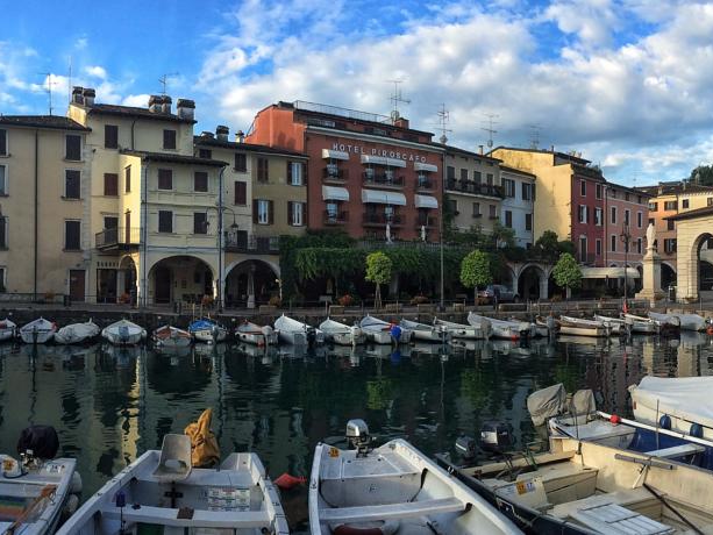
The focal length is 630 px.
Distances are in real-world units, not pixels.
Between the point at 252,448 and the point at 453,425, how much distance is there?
5889 millimetres

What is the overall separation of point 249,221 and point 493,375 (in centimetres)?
2685

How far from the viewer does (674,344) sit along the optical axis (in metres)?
39.7

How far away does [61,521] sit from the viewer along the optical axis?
940 centimetres

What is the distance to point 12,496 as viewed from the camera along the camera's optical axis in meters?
9.83

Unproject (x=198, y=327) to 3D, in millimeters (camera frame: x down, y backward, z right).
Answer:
(3588, -37480, -9485)

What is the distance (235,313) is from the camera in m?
41.6

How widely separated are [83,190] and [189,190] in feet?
27.2

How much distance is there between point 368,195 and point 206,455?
1734 inches

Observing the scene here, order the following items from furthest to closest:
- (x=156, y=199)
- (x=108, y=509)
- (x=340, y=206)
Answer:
(x=340, y=206)
(x=156, y=199)
(x=108, y=509)

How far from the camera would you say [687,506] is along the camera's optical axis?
963 cm

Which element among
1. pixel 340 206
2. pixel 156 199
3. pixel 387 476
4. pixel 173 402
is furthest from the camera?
pixel 340 206

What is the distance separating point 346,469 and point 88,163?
1622 inches

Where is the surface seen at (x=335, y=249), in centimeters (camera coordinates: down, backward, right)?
(-137, -4764, -160)

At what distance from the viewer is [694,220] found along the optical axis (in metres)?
52.3

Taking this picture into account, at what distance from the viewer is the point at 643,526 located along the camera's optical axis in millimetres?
8548

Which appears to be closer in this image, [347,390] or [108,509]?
[108,509]

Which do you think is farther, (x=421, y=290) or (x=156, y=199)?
(x=421, y=290)

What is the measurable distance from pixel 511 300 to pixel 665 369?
87.6 ft

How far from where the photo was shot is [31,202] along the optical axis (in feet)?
145

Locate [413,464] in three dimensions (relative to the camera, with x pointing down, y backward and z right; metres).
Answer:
(3.37, -10.73, 0.97)

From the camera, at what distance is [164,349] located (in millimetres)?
35089

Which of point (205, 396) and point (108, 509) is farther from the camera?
point (205, 396)
